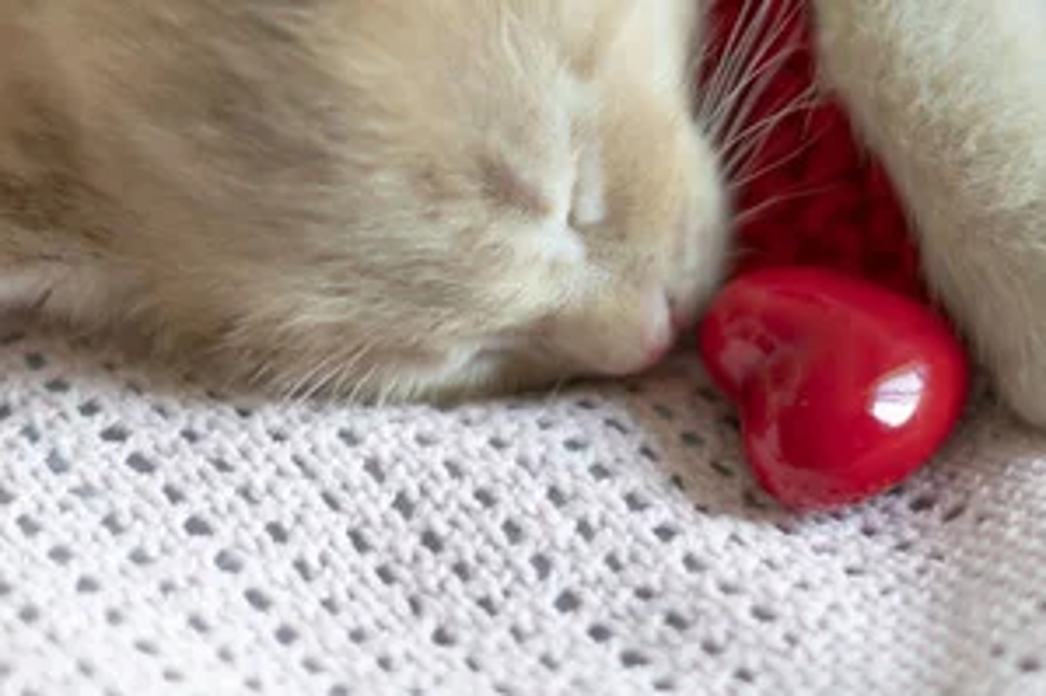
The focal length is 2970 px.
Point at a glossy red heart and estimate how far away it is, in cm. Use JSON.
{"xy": [834, 382], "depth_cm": 21.9}
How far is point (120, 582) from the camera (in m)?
0.22
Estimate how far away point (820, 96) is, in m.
0.24
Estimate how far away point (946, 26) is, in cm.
23.2
